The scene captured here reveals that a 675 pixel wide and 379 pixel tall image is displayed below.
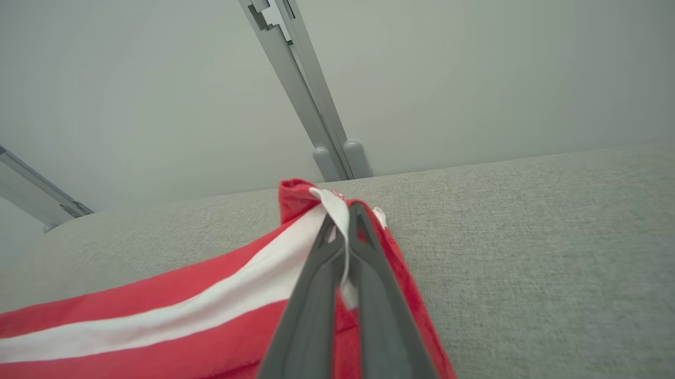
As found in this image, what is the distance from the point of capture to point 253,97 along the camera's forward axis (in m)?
0.493

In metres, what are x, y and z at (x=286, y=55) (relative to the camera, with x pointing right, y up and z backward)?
(-0.084, 0.222, -0.430)

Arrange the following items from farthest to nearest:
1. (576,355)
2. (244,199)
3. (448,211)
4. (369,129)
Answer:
(369,129), (244,199), (448,211), (576,355)

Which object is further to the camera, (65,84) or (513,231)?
(65,84)

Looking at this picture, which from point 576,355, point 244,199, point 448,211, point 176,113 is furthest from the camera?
point 176,113

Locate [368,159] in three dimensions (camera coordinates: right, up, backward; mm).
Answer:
(67, 61, -552)

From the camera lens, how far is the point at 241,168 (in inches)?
25.07

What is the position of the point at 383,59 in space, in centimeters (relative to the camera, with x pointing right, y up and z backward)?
(7.1, 20.2, -40.5)

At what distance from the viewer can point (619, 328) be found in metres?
0.106

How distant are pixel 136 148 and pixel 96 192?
14.45 inches

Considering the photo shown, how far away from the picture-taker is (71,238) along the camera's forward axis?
345mm

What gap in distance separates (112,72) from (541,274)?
2.378 feet

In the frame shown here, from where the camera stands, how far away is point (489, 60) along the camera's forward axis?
1.241ft

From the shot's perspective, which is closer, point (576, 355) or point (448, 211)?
point (576, 355)

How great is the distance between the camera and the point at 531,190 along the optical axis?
17.5cm

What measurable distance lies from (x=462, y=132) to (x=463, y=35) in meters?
0.164

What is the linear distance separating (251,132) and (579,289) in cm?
55.2

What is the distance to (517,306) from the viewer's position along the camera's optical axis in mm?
125

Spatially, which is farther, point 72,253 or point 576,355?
point 72,253

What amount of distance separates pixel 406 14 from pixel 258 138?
1.187 feet

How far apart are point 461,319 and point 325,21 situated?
41.0 centimetres

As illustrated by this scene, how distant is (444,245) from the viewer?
0.163 meters

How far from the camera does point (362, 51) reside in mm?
402
